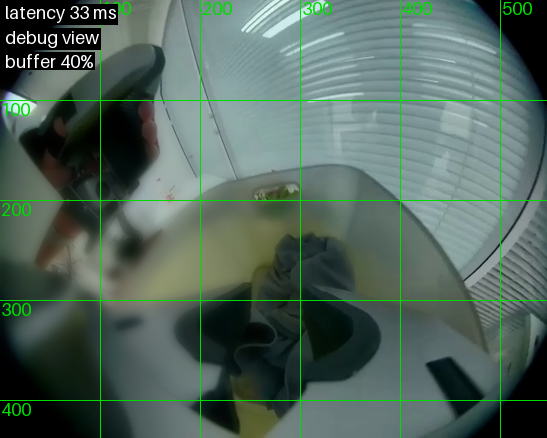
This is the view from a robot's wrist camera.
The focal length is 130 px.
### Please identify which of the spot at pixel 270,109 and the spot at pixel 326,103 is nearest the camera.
spot at pixel 326,103

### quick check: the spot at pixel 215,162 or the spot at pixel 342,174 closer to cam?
spot at pixel 342,174

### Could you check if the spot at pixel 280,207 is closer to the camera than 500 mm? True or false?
True

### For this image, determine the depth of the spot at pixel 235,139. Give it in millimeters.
603

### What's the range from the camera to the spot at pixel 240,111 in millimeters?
447

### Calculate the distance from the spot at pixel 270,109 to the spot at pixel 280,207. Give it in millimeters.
362

